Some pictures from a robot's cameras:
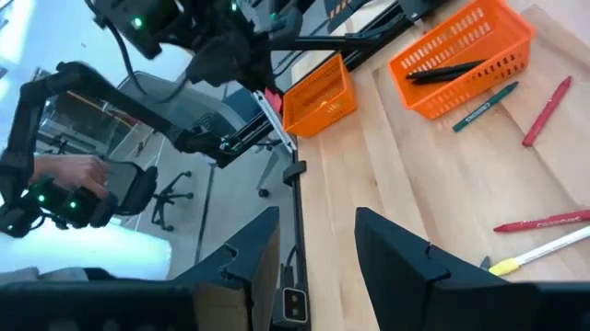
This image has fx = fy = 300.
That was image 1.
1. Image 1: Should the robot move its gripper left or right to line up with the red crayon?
right
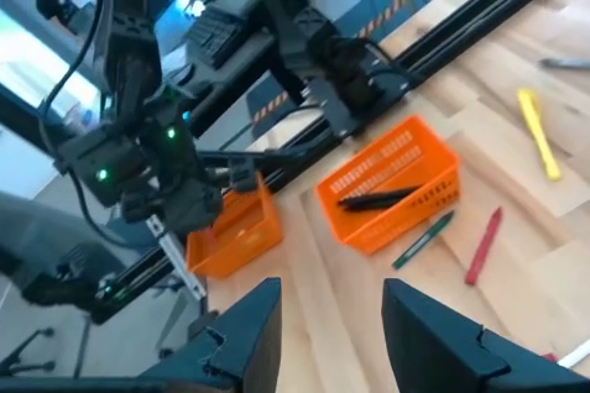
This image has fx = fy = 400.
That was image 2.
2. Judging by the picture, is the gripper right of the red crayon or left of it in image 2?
left
